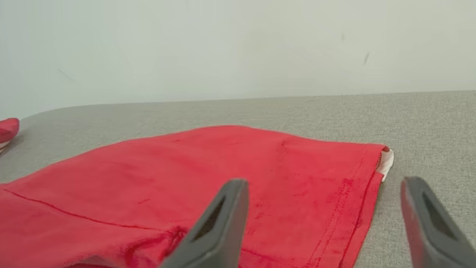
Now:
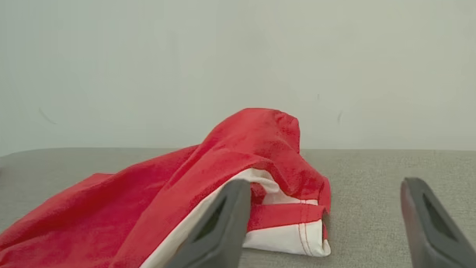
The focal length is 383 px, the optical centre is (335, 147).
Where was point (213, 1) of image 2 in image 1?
out of view
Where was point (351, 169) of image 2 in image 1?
[383, 117]
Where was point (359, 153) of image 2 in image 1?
[390, 98]
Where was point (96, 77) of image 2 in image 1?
[109, 29]
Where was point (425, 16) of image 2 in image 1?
out of view
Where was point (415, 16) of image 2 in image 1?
out of view
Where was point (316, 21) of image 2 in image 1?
out of view
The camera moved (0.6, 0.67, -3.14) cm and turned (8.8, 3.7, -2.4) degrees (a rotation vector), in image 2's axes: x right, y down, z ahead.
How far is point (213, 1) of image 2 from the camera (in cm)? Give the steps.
Match in image 1: out of view, so can't triangulate
Depth by eye ≈ 57.1 cm
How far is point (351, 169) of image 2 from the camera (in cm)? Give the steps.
Match in image 1: (383, 117)
Lens distortion: small
Corrected for the turn = (383, 117) rotated by (-8.8, -3.7, 2.4) degrees = (358, 177)
Parallax in y = 177 - 169 = 8 px, too small to triangulate
Depth by eye ≈ 42.3 cm
